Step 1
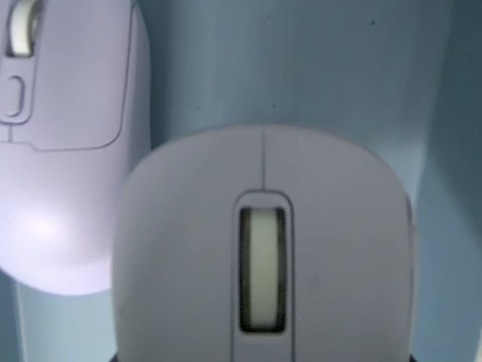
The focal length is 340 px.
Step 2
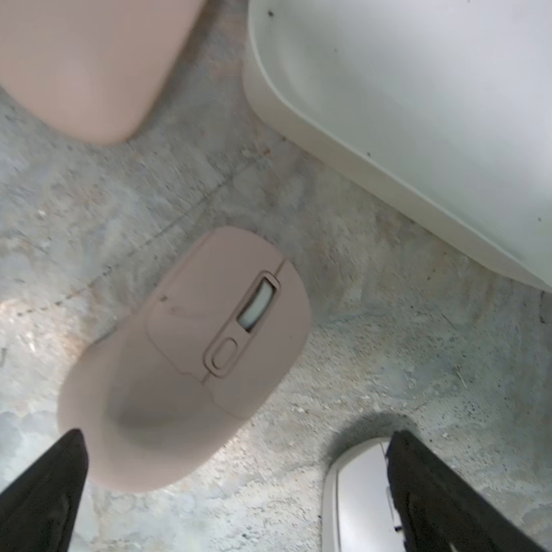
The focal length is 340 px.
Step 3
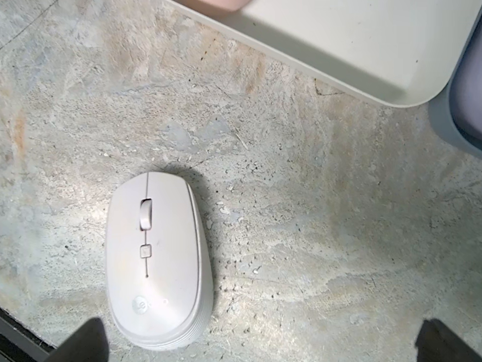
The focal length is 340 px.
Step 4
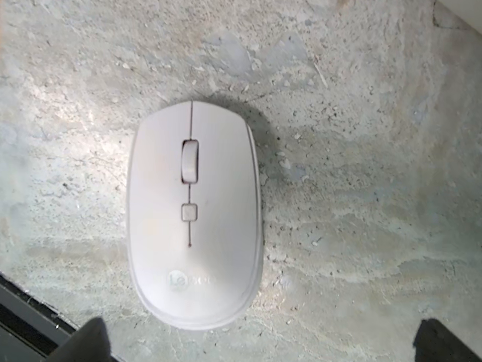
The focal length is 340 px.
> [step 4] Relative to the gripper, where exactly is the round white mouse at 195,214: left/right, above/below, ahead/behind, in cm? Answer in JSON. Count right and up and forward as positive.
{"right_cm": -2.6, "up_cm": 0.3, "forward_cm": 5.0}
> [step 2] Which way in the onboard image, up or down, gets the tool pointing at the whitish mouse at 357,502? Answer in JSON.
{"estimate": "down"}
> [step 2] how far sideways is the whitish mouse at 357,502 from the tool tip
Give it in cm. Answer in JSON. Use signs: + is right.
{"right_cm": 5.4}
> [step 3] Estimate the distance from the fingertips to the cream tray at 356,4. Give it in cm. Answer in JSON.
{"estimate_cm": 19.5}
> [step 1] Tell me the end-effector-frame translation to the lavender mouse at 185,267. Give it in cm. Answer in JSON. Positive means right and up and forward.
{"right_cm": -1.3, "up_cm": 4.3, "forward_cm": -1.7}
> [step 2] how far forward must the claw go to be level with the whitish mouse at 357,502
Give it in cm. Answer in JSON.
{"estimate_cm": 2.6}
